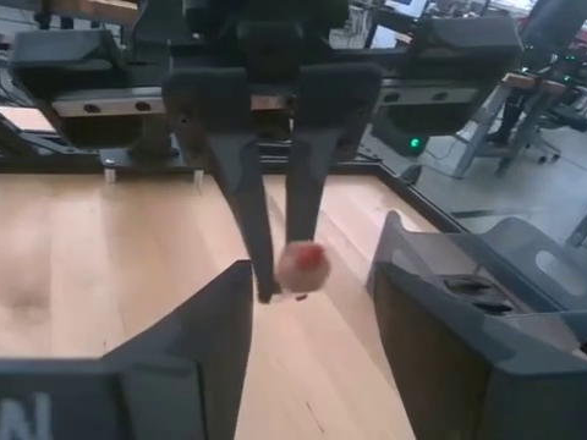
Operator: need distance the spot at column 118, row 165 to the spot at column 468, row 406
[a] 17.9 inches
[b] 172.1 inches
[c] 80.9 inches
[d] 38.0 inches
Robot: a
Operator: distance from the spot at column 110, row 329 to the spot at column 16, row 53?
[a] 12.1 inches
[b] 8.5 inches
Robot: b
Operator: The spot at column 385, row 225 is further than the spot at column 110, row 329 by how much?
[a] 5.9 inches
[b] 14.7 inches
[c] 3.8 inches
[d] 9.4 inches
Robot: c
